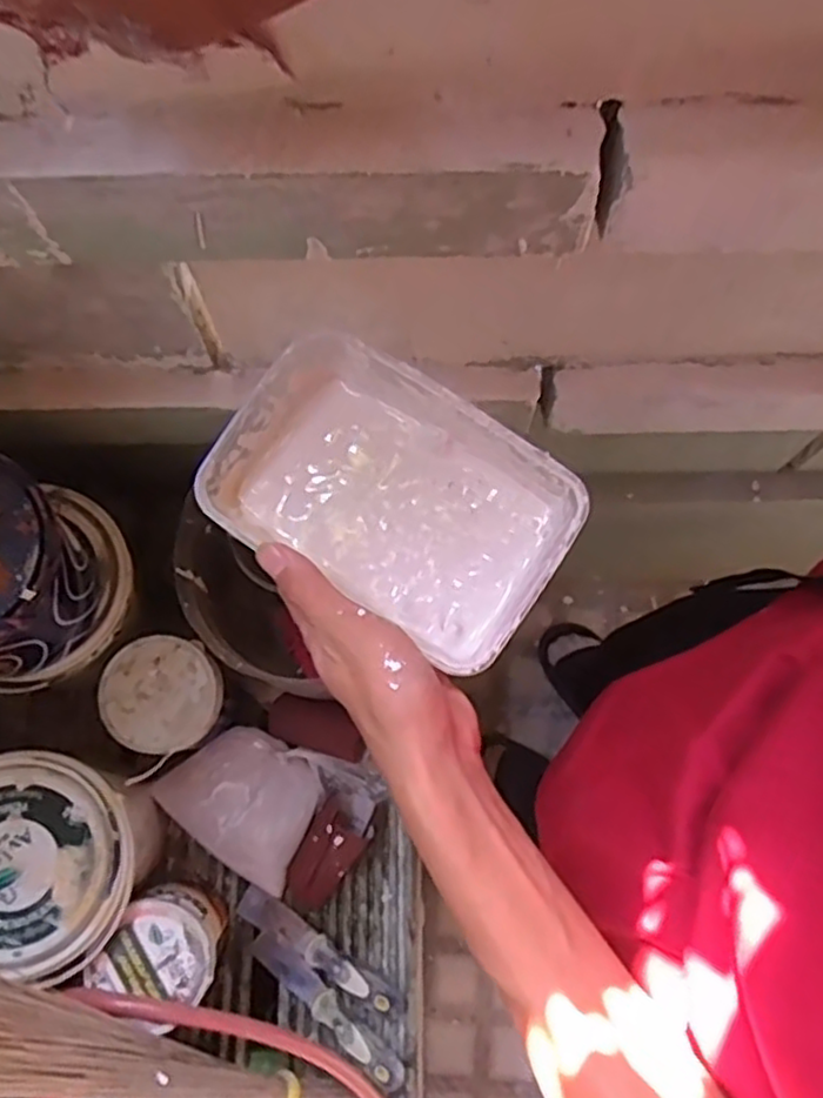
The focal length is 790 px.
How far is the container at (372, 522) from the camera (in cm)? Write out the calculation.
Opposite edges: (243, 401), (540, 592)
Physical span across the view ≈ 17.8 cm
Apparent span = √((540 - 243)² + (592 - 401)²) = 353 px
Depth = focal length × physical span / apparent span = 790 × 17.8 / 353 = 39.8 cm
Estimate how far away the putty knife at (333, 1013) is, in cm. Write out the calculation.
Opposite edges: (257, 935), (402, 1088)
Physical span across the view ≈ 21.1 cm
Apparent span = √((402 - 257)² + (1088 - 935)²) = 211 px
Depth = focal length × physical span / apparent span = 790 × 21.1 / 211 = 79.0 cm
